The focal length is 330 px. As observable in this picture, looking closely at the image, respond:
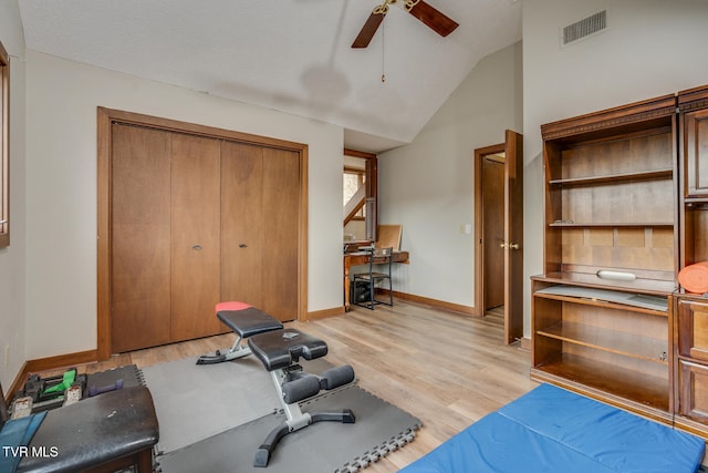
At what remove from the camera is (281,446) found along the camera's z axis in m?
1.78

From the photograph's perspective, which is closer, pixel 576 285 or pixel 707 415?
pixel 707 415

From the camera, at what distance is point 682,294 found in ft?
6.33

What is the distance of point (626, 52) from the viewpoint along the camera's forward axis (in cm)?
259

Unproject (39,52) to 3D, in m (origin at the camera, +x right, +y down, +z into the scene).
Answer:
(-2.52, -1.47, 2.66)

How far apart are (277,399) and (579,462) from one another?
1.77m

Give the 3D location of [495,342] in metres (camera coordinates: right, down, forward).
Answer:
(1.46, 1.10, 3.44)

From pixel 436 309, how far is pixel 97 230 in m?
4.12

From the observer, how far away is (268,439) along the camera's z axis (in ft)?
5.76

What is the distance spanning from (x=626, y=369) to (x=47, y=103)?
198 inches

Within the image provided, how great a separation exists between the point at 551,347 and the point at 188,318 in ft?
11.4

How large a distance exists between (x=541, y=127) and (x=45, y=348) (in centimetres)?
443

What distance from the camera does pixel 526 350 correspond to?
3.19m

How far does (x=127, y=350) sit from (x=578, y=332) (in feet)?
13.3

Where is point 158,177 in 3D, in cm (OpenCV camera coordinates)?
(-192, -58, 327)

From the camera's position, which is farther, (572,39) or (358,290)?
(358,290)

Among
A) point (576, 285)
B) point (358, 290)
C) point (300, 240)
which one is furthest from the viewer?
point (358, 290)

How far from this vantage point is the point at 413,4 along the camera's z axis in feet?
7.79

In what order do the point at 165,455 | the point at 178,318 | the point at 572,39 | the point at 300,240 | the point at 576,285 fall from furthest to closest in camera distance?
the point at 300,240
the point at 178,318
the point at 572,39
the point at 576,285
the point at 165,455

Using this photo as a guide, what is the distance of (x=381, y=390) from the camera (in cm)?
242

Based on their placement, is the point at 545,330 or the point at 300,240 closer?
the point at 545,330

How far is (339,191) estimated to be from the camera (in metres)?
4.51

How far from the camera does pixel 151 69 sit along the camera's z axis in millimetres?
3053
